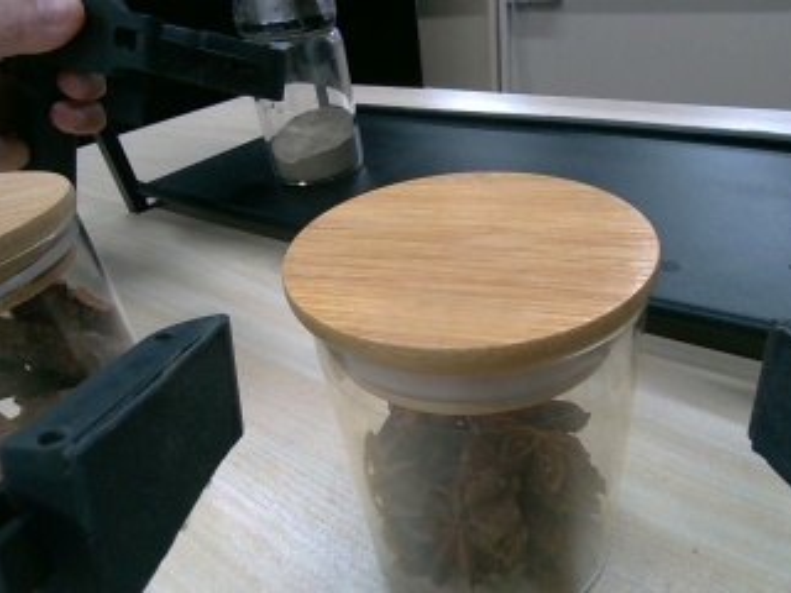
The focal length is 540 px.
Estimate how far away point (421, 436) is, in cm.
8.9
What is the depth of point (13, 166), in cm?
24.4
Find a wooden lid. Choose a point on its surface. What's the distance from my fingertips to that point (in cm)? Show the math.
Where the fingertips would meet: pixel (484, 328), depth ≈ 11.2 cm
Wooden lid: pixel (470, 273), depth ≈ 8.8 cm
Ahead = object depth - fingertip depth = 8.8 - 11.2 = -2.4 cm
Right of the fingertips ≈ -0.4 cm
Down from the fingertips ≈ -1.0 cm
Distance = sqrt(ahead^2 + right^2 + down^2) = sqrt((-2.4)^2 + (-0.4)^2 + (-1.0)^2) = 2.6 cm
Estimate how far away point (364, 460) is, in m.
0.11
